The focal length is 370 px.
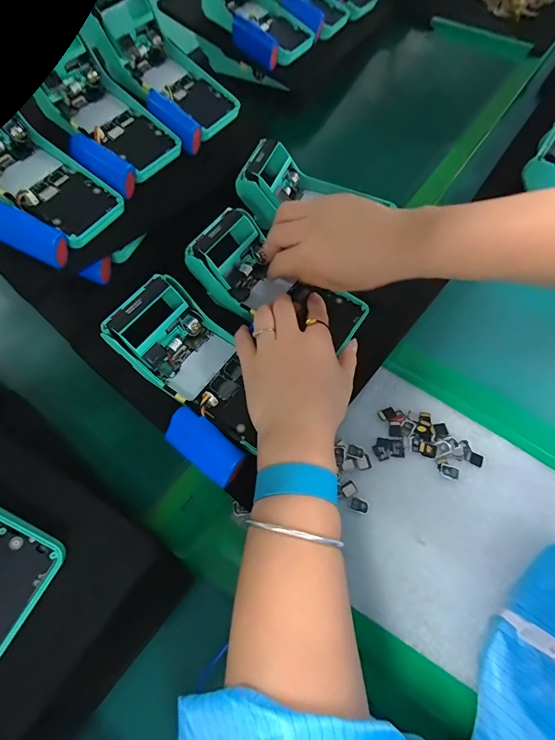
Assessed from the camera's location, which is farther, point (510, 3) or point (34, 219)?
point (510, 3)

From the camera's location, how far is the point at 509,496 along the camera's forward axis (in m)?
0.310

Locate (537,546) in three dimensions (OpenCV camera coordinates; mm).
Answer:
(205, 139, 289)

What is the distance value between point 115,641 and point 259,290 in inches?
12.98

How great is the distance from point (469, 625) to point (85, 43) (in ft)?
2.125

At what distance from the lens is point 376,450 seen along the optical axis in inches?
13.06

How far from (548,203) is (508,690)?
288mm

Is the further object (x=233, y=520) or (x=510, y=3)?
(x=510, y=3)

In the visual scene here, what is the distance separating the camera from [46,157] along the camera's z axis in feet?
1.243

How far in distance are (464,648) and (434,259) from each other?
28.6cm

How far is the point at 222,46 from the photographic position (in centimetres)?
53.0

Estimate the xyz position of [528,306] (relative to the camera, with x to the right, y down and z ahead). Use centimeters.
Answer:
(23.5, -5.9, 34.6)

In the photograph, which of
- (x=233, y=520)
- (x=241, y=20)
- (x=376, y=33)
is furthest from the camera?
(x=376, y=33)

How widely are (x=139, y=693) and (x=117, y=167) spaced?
0.459 meters

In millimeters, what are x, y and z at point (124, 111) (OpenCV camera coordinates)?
(-172, -291, 415)

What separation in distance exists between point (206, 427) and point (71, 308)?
0.207m

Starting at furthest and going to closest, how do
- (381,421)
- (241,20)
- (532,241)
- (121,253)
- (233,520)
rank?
1. (241,20)
2. (121,253)
3. (381,421)
4. (233,520)
5. (532,241)

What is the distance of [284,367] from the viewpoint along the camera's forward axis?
0.289m

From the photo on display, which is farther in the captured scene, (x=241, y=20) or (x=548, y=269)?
(x=241, y=20)

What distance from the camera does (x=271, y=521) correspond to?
0.728 ft

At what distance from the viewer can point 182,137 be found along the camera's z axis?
40.7 centimetres

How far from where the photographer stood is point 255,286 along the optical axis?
1.242 feet

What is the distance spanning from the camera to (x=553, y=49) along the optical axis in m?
0.681
